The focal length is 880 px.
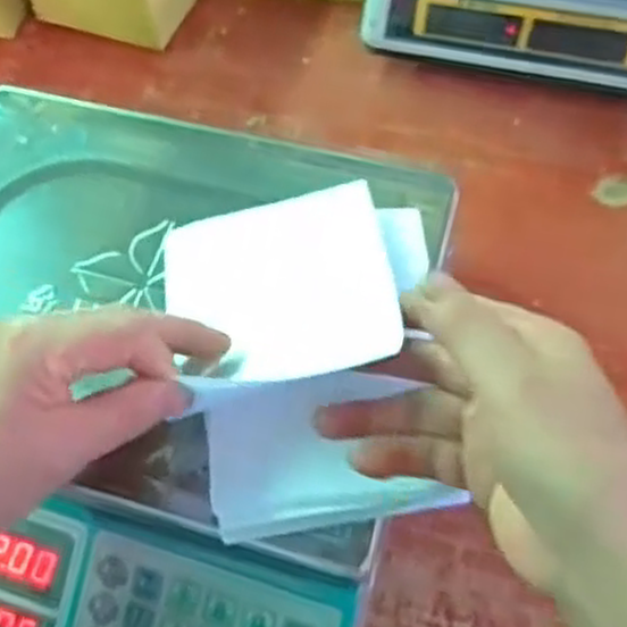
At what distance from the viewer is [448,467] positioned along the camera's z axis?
36.9cm

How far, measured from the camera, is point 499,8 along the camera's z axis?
2.029 ft

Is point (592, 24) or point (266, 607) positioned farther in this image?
point (592, 24)

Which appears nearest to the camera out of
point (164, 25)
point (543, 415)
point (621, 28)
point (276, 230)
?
point (543, 415)

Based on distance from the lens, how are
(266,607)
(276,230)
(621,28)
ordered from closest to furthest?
(266,607), (276,230), (621,28)

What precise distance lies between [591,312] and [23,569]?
366mm

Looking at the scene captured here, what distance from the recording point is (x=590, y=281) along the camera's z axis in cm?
58.2

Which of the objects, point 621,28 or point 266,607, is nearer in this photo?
point 266,607

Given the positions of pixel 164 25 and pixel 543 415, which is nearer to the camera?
pixel 543 415

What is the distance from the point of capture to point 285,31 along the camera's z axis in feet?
2.302

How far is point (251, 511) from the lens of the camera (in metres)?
0.395

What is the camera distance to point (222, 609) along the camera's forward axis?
1.351 ft

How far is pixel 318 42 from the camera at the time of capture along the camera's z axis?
0.694 metres

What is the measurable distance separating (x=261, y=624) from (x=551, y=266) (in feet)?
1.007

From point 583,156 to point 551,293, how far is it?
120 mm

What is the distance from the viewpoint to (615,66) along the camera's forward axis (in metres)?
0.630

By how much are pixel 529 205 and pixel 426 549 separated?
0.251m

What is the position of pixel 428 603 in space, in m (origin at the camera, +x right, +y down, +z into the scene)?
(0.059, 0.150, 0.483)

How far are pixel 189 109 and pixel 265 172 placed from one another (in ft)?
0.593

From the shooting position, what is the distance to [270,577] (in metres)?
0.409

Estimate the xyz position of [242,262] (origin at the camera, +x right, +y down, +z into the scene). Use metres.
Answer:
(-0.037, -0.026, 0.447)

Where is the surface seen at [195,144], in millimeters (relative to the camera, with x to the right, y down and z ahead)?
(-71, -102, 521)

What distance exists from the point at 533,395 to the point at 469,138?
37.5 centimetres
